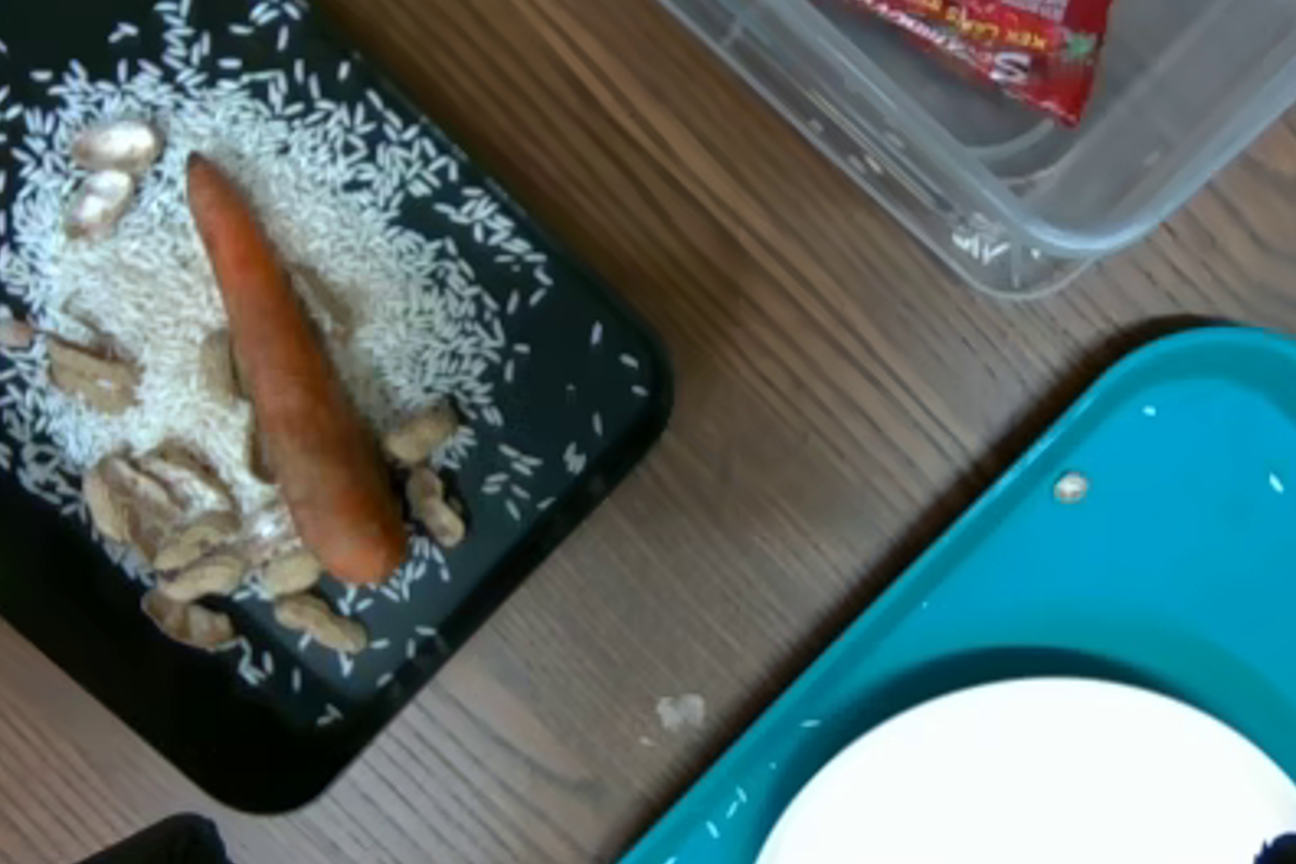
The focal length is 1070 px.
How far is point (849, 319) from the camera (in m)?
0.313
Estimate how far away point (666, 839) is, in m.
0.334
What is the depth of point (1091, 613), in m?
0.322
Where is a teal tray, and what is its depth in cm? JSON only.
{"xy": [1274, 577], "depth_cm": 31.8}
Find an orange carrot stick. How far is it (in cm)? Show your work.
Location: (315, 433)
Edges: (187, 166), (381, 581)
Span in pixels = √((381 - 187)² + (581 - 166)²) = 458 px
Actual span ≈ 13.2 cm
Depth = focal length × actual span / span in pixels = 1070 × 13.2 / 458 = 30.8 cm
